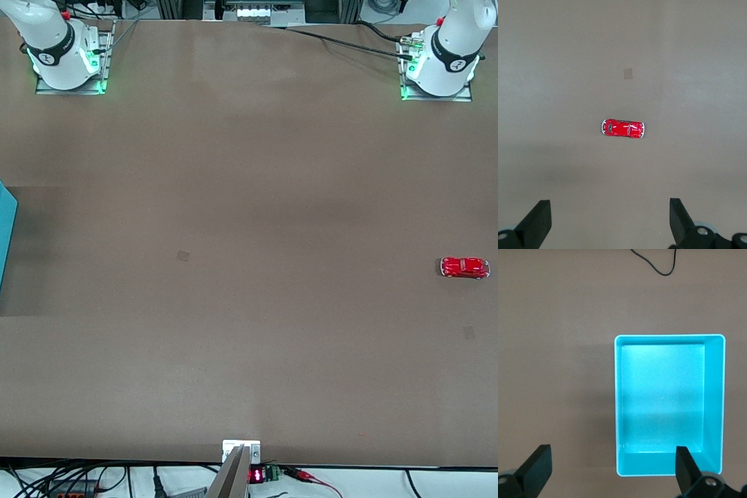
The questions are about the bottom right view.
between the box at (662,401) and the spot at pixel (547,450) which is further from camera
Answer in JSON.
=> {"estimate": "box at (662,401)"}
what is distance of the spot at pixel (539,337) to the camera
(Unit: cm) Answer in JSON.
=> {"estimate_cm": 56.9}
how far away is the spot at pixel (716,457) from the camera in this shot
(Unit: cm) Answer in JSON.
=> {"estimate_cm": 48.3}
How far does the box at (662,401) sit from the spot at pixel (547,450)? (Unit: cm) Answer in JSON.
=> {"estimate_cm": 44.7}
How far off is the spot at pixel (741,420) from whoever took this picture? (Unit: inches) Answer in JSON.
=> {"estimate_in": 21.9}
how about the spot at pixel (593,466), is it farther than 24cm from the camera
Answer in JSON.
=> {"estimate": true}
